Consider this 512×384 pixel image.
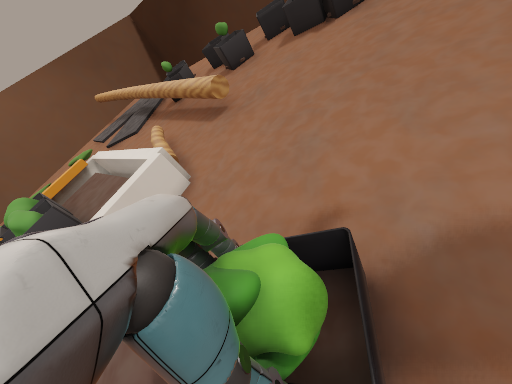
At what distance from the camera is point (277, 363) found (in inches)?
6.08

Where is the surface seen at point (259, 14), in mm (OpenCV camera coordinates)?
(22, -1111, 1471)

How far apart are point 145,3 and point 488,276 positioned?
483.9 centimetres

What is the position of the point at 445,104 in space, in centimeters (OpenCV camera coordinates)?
(34.7, -16.0, 43.1)

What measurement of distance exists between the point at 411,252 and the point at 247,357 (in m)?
0.279

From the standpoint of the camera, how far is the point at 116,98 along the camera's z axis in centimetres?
218.0

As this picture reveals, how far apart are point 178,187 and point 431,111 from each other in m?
0.636

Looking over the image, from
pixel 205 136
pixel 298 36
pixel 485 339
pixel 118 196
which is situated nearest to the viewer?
pixel 485 339

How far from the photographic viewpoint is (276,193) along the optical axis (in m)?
0.505

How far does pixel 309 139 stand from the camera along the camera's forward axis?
571 millimetres

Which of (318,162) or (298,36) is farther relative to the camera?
(298,36)

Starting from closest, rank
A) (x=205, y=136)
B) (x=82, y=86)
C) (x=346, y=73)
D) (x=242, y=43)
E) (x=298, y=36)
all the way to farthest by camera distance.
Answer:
(x=346, y=73), (x=205, y=136), (x=298, y=36), (x=242, y=43), (x=82, y=86)

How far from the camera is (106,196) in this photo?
794 mm

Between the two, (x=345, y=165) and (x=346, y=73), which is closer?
(x=345, y=165)

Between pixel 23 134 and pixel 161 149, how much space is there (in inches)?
125.04

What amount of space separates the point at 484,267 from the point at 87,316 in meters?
0.357

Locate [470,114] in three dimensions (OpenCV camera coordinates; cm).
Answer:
(35.7, -12.9, 39.1)

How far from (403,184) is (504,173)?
0.370 ft

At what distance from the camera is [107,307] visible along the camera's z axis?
0.219 feet

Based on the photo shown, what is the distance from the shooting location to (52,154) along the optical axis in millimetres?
2898

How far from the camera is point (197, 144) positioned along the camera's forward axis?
91.9cm

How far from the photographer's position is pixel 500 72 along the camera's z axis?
1.361ft

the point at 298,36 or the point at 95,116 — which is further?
the point at 95,116
